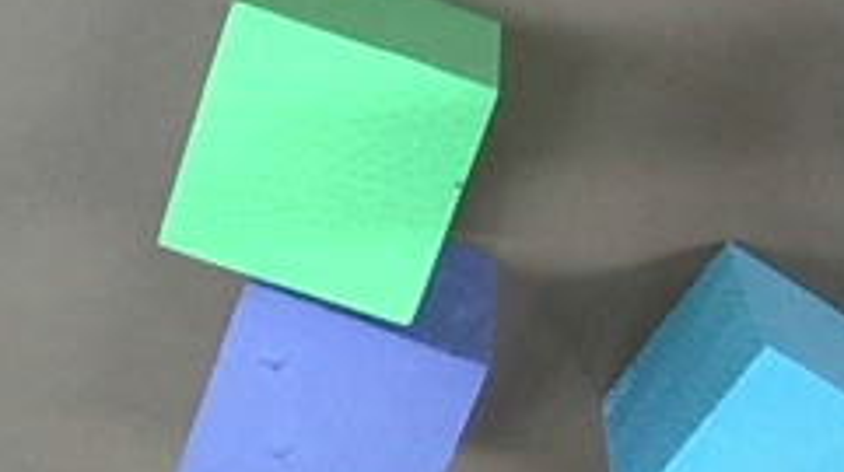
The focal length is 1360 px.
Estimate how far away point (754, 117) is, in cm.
35.9
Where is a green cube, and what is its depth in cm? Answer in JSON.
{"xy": [330, 141], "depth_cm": 29.5}
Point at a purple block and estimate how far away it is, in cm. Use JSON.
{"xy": [327, 424], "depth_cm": 31.9}
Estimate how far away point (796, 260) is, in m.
0.371
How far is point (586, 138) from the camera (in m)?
0.361
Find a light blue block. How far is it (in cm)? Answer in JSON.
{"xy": [779, 435], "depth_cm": 31.9}
